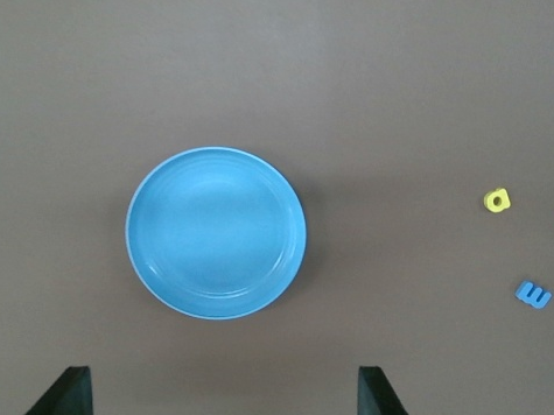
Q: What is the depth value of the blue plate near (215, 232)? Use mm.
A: 508
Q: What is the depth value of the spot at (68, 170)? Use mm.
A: 490
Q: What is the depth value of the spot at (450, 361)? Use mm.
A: 567
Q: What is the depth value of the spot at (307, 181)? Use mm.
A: 509
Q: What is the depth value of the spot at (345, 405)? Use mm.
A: 571
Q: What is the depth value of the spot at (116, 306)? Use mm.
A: 527
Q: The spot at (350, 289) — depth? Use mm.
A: 539
